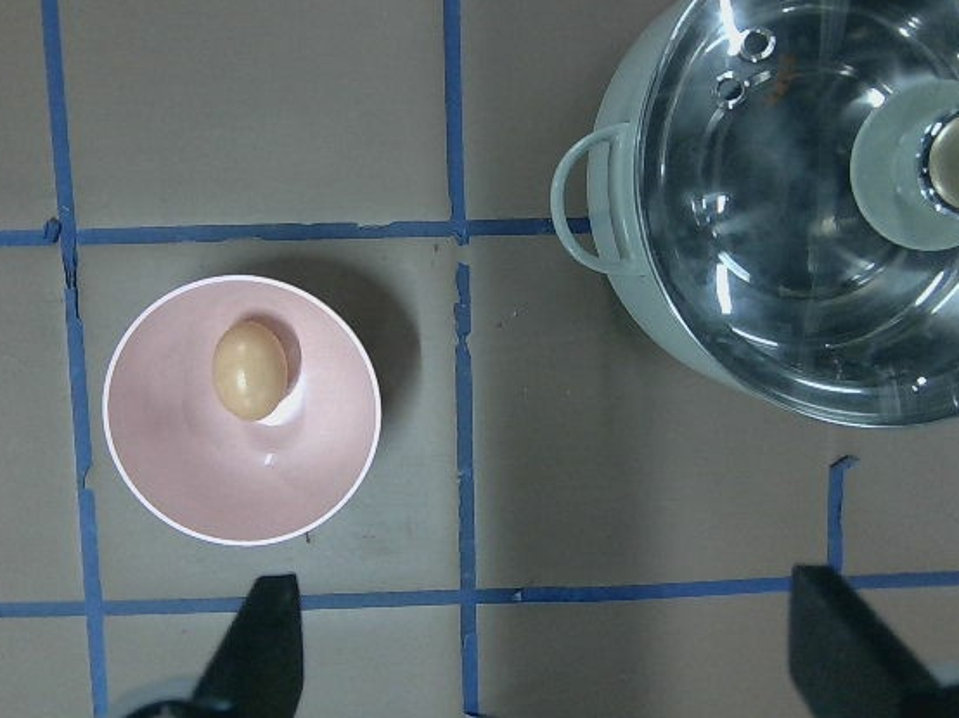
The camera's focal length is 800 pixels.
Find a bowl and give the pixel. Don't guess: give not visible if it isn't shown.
(265, 485)

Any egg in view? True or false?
true

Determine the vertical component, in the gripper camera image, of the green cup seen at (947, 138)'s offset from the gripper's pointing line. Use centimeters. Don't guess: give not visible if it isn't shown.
not visible

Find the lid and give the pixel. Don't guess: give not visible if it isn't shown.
(785, 236)

